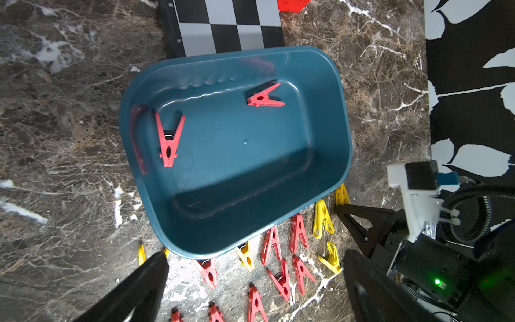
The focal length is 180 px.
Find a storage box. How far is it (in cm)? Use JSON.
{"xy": [236, 167], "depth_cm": 23.9}
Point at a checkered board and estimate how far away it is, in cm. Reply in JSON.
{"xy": [223, 25], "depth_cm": 20.1}
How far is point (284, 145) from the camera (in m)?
0.270
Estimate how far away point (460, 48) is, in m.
0.453
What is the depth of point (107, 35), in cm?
18.0
